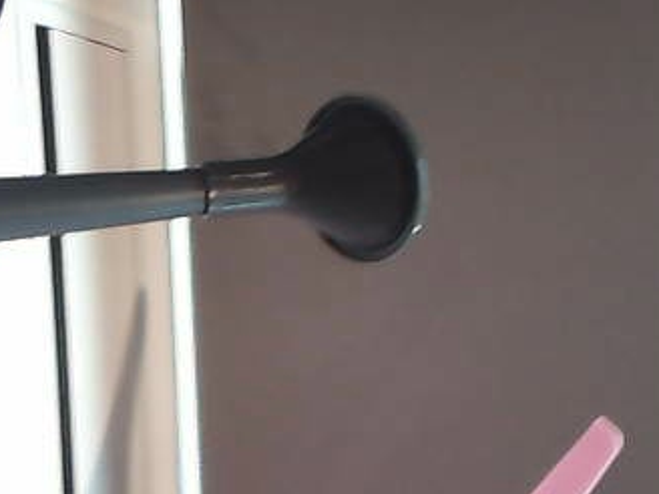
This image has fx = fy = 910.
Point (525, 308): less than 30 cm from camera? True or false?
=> false
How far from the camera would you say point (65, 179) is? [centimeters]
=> approximately 26.1 cm
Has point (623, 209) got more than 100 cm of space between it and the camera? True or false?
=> false
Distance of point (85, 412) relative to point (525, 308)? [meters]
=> approximately 0.267 m
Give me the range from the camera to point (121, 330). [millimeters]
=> approximately 569 mm
